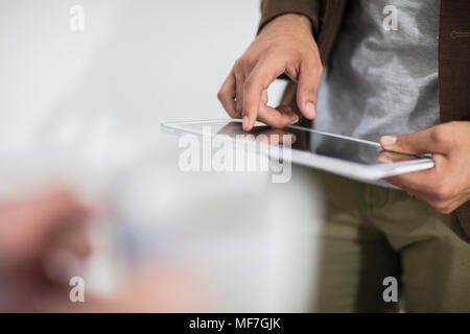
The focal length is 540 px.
Input: Work out how far the tablet screen is from the camera's viewpoint. [cm] Answer in a sentence.
Output: Looking through the camera, the tablet screen is about 54.0cm away.
Input: The tablet screen seen at 310,141 is how far from the tablet computer seen at 310,148? [cm] Answer in a sentence.
Output: The estimated distance from the tablet screen seen at 310,141 to the tablet computer seen at 310,148 is 3.3cm.
Input: What is the longest measurement of the tablet computer? [cm] Answer in a sentence.
Output: Measured along its longest side, the tablet computer is about 25.2cm.
